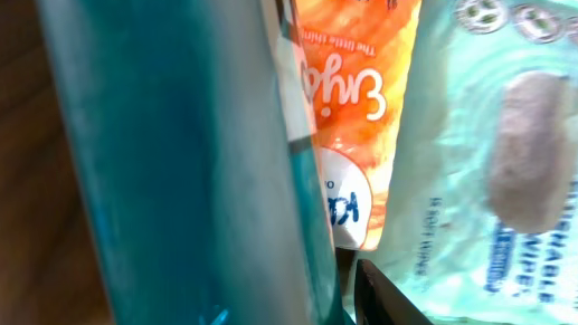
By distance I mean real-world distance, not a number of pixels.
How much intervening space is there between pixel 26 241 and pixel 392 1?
0.119 metres

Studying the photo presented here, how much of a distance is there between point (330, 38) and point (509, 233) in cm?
7.8

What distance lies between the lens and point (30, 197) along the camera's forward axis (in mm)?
95

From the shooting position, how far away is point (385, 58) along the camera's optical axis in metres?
0.098

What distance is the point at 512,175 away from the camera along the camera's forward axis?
0.372ft

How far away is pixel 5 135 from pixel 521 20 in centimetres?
15.6

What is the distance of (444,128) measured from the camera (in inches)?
4.44

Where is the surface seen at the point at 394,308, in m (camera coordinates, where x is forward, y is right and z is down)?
(0.068, 0.019, 0.027)

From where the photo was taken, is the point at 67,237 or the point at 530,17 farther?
the point at 530,17

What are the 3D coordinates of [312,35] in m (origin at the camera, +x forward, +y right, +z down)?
(0.094, 0.006, -0.033)

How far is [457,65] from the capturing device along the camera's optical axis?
0.372ft

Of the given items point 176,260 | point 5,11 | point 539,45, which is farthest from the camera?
point 539,45

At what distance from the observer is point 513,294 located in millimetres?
111

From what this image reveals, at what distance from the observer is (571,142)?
114 millimetres

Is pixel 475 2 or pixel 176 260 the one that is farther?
pixel 475 2

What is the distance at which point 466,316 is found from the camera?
11.1 cm

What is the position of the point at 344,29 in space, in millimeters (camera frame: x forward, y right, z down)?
(96, 14, -35)

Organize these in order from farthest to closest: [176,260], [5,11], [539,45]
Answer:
[539,45]
[5,11]
[176,260]

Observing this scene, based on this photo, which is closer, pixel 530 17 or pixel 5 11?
pixel 5 11

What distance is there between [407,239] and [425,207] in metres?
0.011

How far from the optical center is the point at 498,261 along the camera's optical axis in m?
0.111

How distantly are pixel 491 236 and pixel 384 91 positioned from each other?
55mm
